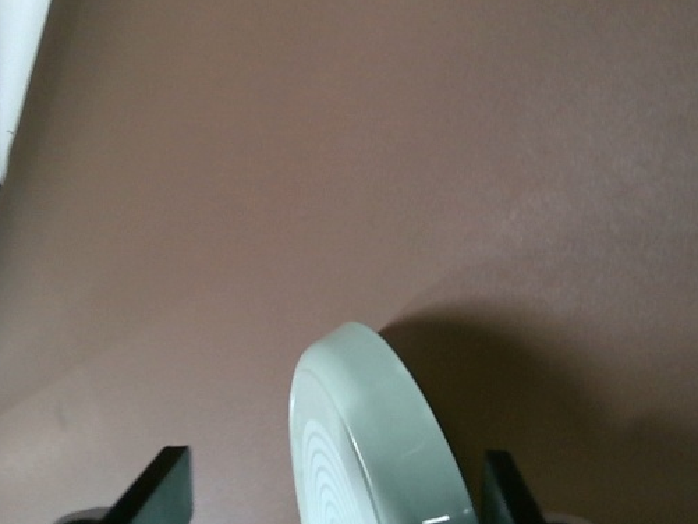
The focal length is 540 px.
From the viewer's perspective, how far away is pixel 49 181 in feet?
1.747

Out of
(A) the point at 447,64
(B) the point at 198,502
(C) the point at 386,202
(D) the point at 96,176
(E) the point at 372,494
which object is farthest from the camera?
(D) the point at 96,176

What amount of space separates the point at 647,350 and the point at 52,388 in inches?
23.58

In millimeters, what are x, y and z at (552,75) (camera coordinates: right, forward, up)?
(74, 193, 68)

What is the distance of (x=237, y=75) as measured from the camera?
31.7cm

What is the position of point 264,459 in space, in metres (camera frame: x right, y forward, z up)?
(-0.053, 0.339, -0.123)

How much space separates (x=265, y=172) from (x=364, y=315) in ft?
0.340

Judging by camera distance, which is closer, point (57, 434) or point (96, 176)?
point (96, 176)

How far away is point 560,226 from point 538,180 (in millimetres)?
19

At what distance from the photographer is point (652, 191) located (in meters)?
0.174

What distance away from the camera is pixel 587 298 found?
0.632 feet

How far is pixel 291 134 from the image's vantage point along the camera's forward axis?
291 mm

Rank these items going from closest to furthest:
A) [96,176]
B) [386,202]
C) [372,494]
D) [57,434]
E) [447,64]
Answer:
1. [372,494]
2. [447,64]
3. [386,202]
4. [96,176]
5. [57,434]

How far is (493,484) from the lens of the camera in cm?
13.0

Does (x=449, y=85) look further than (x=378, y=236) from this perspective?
No

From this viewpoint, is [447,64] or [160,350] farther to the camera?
[160,350]

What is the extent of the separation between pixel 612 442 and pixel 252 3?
280 millimetres

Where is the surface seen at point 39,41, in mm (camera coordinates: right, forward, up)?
(-290, 515, 207)

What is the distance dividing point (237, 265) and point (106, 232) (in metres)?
0.181

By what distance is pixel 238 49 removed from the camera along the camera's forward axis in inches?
12.36

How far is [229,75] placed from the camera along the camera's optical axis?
322mm

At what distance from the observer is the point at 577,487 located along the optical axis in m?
0.201

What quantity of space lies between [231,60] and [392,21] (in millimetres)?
120
